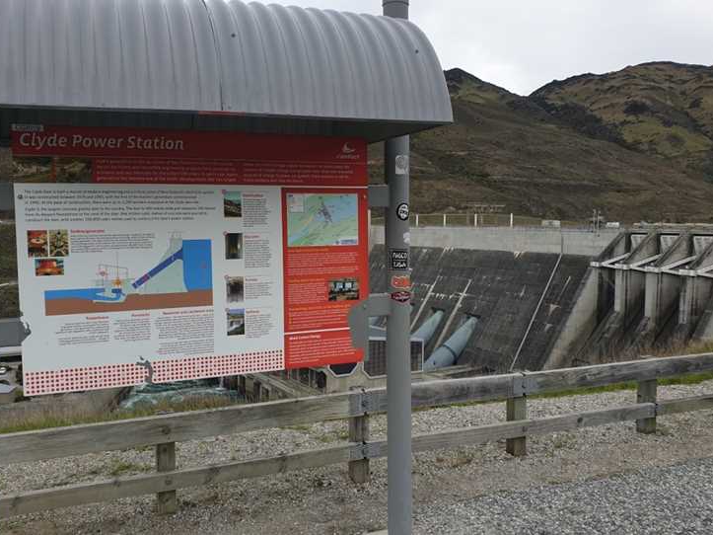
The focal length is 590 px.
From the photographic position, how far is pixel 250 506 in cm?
499

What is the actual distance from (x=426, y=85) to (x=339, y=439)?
4561 mm

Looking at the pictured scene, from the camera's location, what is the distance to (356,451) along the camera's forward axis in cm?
533

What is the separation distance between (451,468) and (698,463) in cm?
247

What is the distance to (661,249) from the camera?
28455 millimetres

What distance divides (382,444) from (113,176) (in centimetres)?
336

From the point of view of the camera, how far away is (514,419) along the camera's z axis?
614 centimetres

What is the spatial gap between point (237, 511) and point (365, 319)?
2091 mm

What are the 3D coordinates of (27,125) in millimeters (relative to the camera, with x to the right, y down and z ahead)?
(-1855, -797, 3294)

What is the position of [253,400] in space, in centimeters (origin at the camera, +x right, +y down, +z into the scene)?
(-394, 510, 2271)

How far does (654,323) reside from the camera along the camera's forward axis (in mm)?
25989

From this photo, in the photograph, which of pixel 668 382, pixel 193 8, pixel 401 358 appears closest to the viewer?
pixel 193 8

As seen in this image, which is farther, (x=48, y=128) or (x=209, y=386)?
(x=209, y=386)

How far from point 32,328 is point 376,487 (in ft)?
10.9

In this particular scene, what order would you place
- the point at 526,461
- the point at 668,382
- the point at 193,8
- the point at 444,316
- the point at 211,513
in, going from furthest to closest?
the point at 444,316, the point at 668,382, the point at 526,461, the point at 211,513, the point at 193,8

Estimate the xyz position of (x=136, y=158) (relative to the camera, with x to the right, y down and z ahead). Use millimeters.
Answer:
(-1307, -647, 3493)

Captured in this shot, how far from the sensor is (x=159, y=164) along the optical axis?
3.55 meters

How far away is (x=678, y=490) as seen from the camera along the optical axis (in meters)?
5.37

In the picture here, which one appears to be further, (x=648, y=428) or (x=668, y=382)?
(x=668, y=382)

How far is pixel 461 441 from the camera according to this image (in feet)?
18.4

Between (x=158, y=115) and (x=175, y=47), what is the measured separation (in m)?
0.73

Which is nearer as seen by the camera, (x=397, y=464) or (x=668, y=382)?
(x=397, y=464)

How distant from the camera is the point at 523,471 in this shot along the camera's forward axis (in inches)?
230
